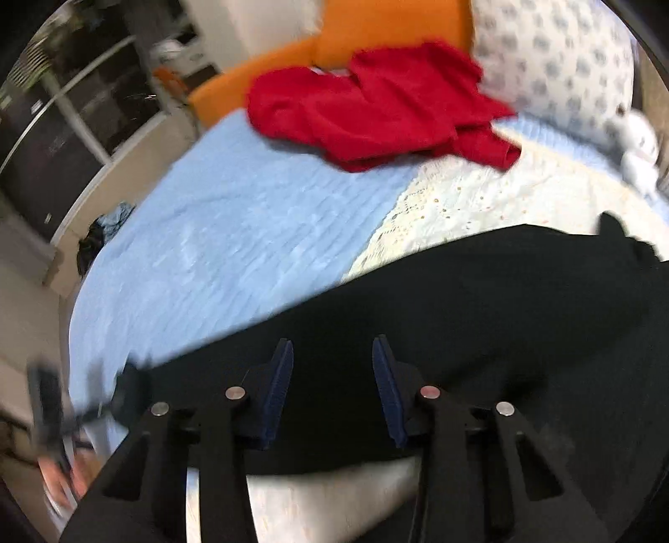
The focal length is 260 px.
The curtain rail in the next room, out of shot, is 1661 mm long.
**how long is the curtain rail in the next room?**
1661 mm

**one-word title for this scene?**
Bedding

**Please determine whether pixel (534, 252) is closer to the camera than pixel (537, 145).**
yes

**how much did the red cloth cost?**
can't tell from a photo

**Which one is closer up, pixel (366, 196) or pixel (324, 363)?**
pixel (324, 363)

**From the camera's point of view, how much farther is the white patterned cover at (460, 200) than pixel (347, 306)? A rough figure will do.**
approx. 2 inches

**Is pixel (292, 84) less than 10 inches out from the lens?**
no

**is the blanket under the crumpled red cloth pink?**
no, it's light blue and cream

